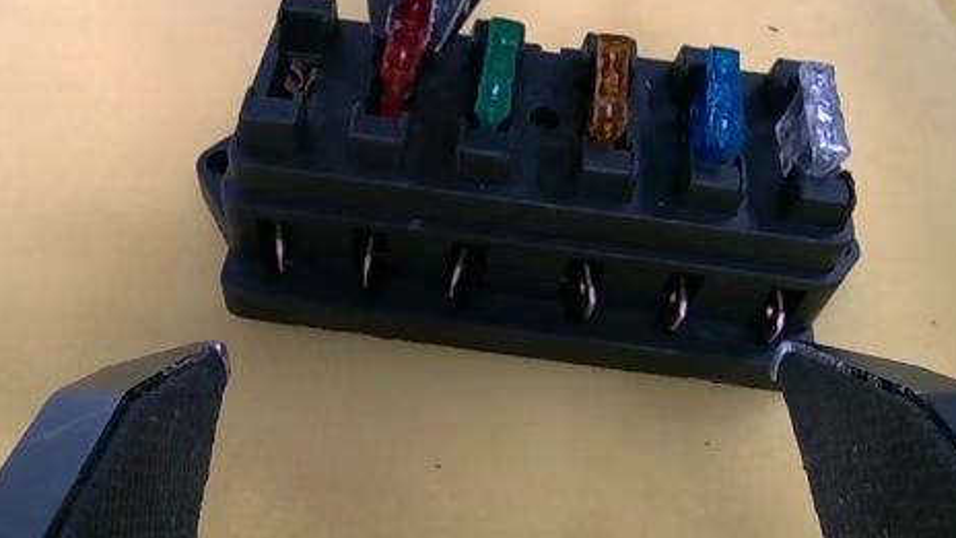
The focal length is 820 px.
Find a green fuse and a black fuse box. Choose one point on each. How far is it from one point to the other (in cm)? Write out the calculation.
Green fuse: at (503, 34), depth ≈ 12.2 cm
Black fuse box: at (421, 225), depth ≈ 12.0 cm
Offset across the image ≈ 3.2 cm
Depth offset = 12.2 - 12.0 = 0.2 cm
Distance = √(offset across the image² + depth offset²) = √(3.2² + 0.2²) = 3.2 cm
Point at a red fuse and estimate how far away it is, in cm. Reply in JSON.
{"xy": [408, 29], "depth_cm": 11.7}
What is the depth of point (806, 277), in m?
0.12
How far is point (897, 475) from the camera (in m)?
0.08
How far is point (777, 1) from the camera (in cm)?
18.8
